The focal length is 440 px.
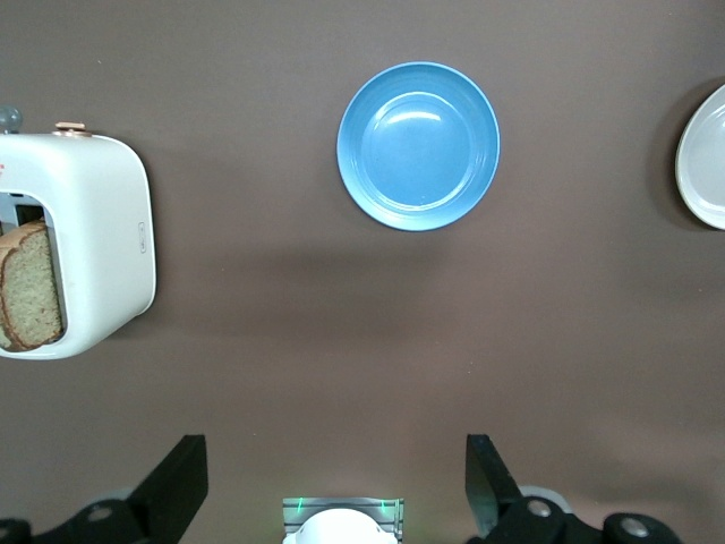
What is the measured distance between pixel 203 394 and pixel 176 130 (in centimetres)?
37.1

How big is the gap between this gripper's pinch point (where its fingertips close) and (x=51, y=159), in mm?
406

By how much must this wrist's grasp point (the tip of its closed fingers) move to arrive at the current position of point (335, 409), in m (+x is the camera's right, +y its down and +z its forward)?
(-0.036, 0.138, 0.495)

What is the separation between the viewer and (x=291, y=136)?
550 mm

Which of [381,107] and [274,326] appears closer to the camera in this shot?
[381,107]

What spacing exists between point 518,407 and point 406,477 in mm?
210

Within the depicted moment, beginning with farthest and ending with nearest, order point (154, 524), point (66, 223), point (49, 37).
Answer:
point (49, 37)
point (66, 223)
point (154, 524)

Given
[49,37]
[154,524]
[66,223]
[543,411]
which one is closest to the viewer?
[154,524]

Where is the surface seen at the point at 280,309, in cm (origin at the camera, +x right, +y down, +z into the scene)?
(-12.0, 4.6, 61.3)

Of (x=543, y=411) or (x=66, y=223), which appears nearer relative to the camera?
(x=66, y=223)

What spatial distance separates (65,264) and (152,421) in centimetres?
32.9

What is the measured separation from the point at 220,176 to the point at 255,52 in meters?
0.155

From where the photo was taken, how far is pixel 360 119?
53.5cm

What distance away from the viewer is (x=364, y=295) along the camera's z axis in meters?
0.611

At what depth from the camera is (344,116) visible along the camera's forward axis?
519mm

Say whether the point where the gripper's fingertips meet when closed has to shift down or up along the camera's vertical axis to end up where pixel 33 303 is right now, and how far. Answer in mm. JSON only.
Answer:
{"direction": "up", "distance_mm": 38}

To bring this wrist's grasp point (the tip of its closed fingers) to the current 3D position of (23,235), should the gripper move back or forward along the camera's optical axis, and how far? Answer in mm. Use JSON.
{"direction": "forward", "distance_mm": 223}

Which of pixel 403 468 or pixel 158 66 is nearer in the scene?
pixel 158 66

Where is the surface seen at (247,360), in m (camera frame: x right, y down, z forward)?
(-0.172, 0.121, 0.632)

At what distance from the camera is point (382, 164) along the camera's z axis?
1.826 feet

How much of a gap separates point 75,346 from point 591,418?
2.312 feet

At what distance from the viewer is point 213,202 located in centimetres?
56.9

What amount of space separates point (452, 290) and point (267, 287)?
25.6 cm

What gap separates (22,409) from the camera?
0.643 meters

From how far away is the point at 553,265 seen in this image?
1.992ft

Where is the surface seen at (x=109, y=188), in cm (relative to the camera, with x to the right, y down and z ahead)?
(-27.4, -9.4, 46.4)

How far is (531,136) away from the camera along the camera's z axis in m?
0.558
